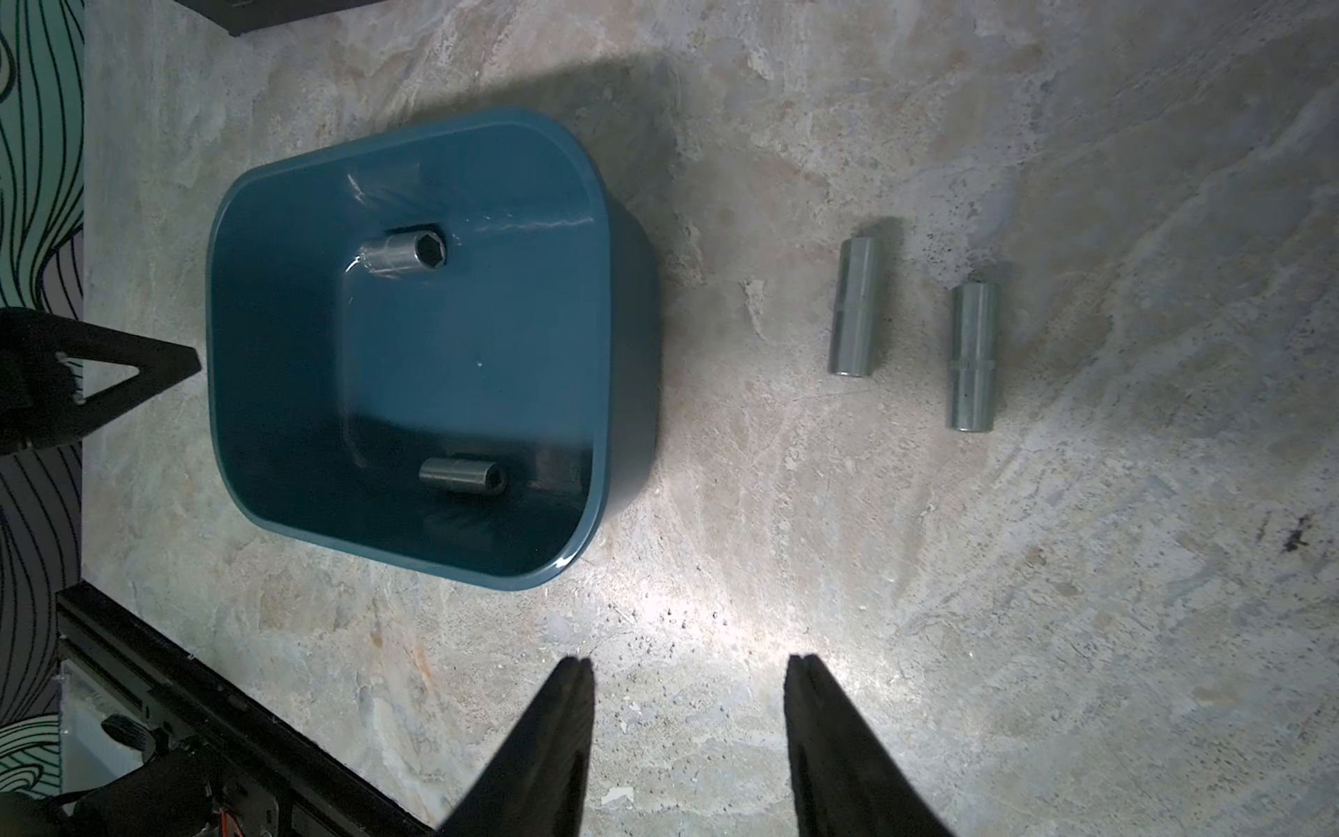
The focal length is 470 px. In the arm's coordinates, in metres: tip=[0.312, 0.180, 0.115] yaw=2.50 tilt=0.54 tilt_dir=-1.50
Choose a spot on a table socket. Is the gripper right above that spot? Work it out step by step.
Table socket: at (857, 313)
Where the gripper would land: (778, 527)
Error right in the picture ≈ 0.029 m
Error up in the picture ≈ 0.079 m
Picture right, in the arm's axes = (cos(yaw), sin(yaw)) = (cos(2.50), sin(2.50)) = (-0.801, 0.598)
Picture up, in the arm's axes = (-sin(yaw), cos(yaw)) = (-0.598, -0.801)
Move = error right × picture right + error up × picture up = 0.029 × (-0.801, 0.598) + 0.079 × (-0.598, -0.801) = (-0.070, -0.046) m
Target = tip + move = (0.312, 0.180) + (-0.070, -0.046) = (0.242, 0.134) m
Length of the move = √((-0.070)² + (-0.046)²) = 0.084 m
Lined up (within 0.02 m)? 0.084 ≥ 0.02, so no
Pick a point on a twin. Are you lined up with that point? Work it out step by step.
Twin: at (971, 355)
Where the gripper would land: (778, 527)
Error right in the picture ≈ 0.066 m
Error up in the picture ≈ 0.065 m
Picture right, in the arm's axes = (cos(yaw), sin(yaw)) = (cos(2.50), sin(2.50)) = (-0.801, 0.598)
Picture up, in the arm's axes = (-sin(yaw), cos(yaw)) = (-0.598, -0.801)
Move = error right × picture right + error up × picture up = 0.066 × (-0.801, 0.598) + 0.065 × (-0.598, -0.801) = (-0.092, -0.013) m
Target = tip + move = (0.312, 0.180) + (-0.092, -0.013) = (0.220, 0.167) m
Length of the move = √((-0.092)² + (-0.013)²) = 0.093 m
Lined up (within 0.02 m)? 0.093 ≥ 0.02, so no
